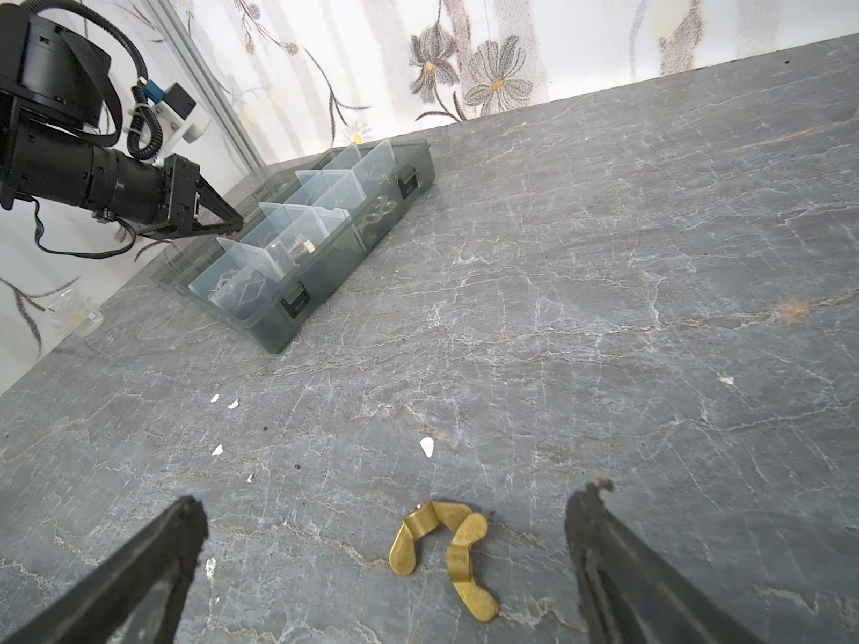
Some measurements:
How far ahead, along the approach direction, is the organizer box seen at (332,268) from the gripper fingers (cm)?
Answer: Moving straight along its axis, the tool tip reaches the level of the organizer box seen at (332,268) after 29.8 cm.
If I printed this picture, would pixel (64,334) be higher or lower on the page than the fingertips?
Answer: Pixel (64,334) is higher in the picture.
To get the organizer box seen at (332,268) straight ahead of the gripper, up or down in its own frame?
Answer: In the gripper's own frame, the vertical direction toward the organizer box seen at (332,268) is down.
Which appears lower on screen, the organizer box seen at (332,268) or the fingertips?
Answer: The fingertips are lower in the picture.
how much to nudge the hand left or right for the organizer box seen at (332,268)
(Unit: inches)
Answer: In the left-right direction, the organizer box seen at (332,268) is displaced from the claw by 2.0 in to the left.
